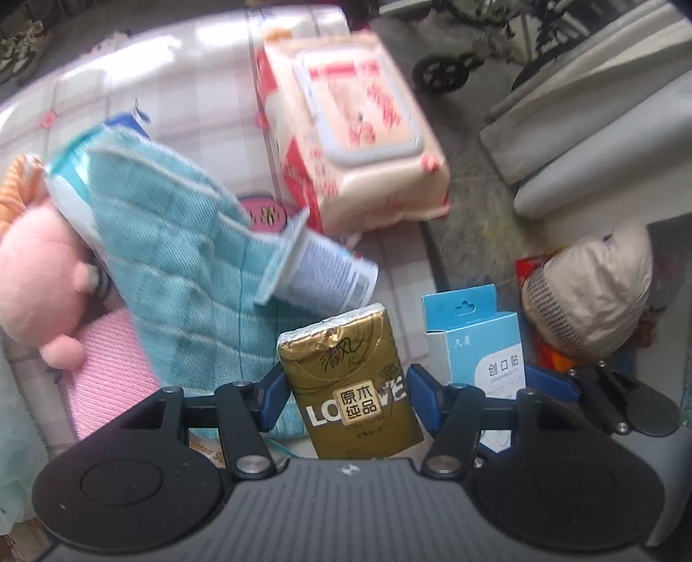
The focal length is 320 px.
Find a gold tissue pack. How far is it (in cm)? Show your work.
Pixel: (342, 365)
Edges: (298, 405), (403, 373)
Size in pixels = √((403 - 298)² + (405 - 373)²) = 110 px
Physical size ≈ 4.4 cm
Depth = focal length · physical size / size in pixels = 320 · 4.4 / 110 = 12.8 cm
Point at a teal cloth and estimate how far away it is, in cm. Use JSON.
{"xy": [190, 272], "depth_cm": 15.7}
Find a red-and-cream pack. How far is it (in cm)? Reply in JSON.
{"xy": [361, 158], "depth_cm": 21.4}
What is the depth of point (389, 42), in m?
0.891
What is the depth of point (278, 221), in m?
0.245
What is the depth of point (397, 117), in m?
0.221
